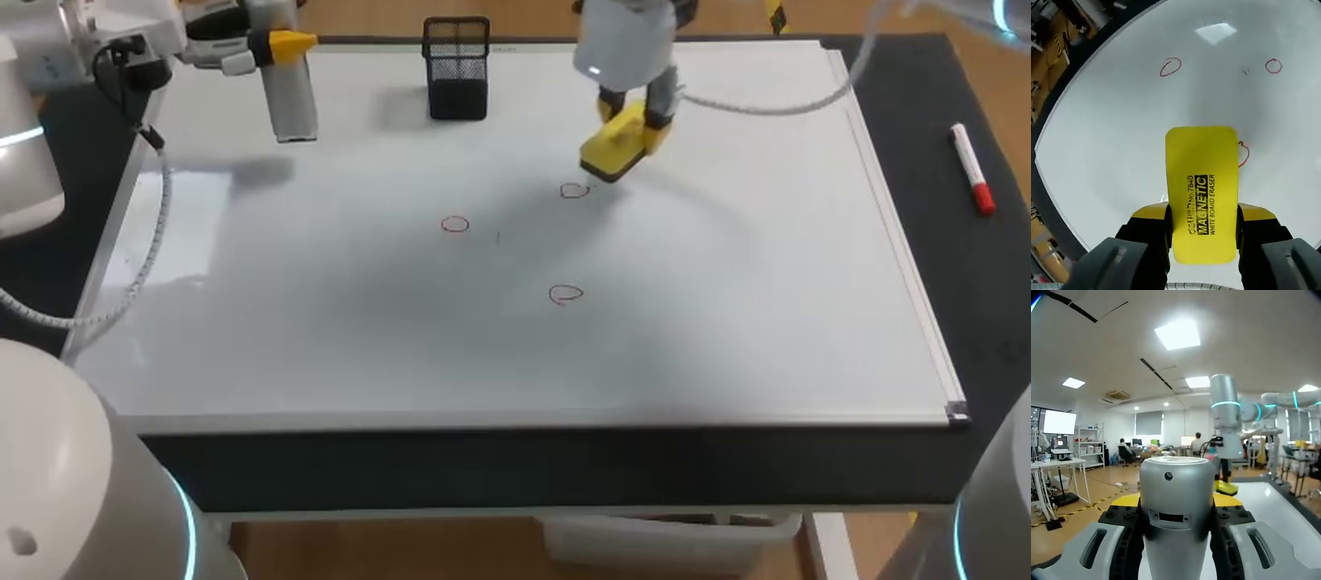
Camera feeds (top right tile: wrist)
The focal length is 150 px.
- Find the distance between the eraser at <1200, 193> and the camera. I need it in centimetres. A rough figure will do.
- ~9 cm
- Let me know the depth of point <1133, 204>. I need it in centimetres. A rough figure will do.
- ~21 cm
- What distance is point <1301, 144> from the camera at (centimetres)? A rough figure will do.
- ~17 cm
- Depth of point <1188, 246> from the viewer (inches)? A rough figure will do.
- ~3 in
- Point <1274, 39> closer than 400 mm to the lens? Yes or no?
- yes
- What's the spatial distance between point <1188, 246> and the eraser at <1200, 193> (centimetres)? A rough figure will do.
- ~4 cm
